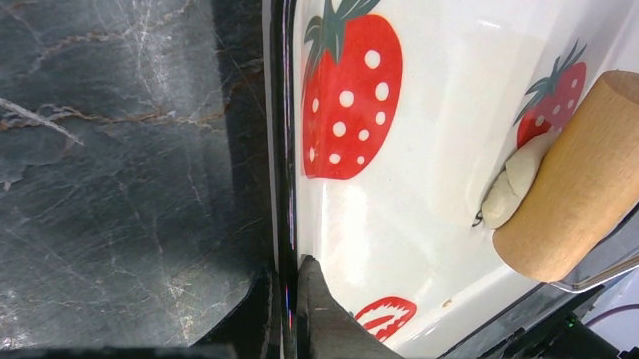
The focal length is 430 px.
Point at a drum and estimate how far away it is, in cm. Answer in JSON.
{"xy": [590, 179], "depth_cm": 18.0}
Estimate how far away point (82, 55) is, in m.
0.082
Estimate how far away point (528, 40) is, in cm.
16.4
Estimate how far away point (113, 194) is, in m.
0.102
